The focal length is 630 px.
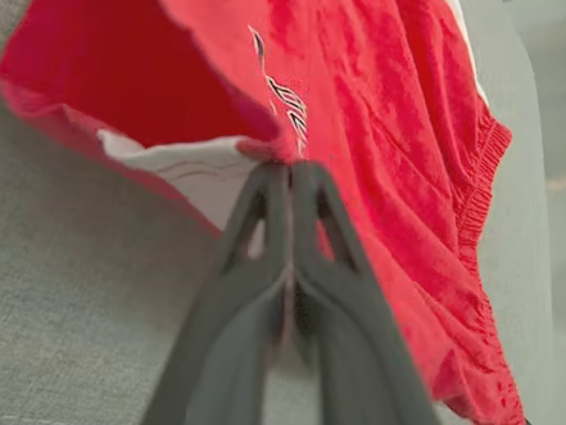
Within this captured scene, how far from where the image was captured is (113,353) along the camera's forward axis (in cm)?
21.6

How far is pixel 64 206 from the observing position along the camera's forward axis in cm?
18.8

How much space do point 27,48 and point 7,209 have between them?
0.150ft

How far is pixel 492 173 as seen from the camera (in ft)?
1.301

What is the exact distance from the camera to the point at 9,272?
0.179m

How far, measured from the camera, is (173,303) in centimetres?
22.9

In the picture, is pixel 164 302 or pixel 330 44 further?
pixel 330 44

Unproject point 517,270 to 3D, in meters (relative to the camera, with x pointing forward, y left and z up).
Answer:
(0.537, -0.197, -0.048)

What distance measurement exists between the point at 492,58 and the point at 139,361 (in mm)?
427

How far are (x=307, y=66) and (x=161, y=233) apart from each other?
0.095 metres

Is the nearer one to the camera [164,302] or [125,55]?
[125,55]

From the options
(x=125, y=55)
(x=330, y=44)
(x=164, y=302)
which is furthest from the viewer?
(x=330, y=44)

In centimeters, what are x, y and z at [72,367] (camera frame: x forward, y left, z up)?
(20.6, 6.8, -5.0)

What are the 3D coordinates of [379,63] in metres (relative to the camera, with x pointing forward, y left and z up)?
(0.308, -0.048, 0.074)

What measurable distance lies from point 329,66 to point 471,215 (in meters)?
0.151

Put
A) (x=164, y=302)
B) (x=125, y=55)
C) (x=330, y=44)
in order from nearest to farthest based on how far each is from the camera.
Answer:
(x=125, y=55), (x=164, y=302), (x=330, y=44)

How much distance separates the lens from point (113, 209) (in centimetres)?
20.1

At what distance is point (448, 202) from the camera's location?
0.342 meters

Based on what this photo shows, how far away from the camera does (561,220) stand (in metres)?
2.396

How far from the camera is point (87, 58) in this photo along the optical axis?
0.566 ft

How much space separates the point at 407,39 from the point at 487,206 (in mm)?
119

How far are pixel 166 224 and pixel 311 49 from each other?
0.099 meters
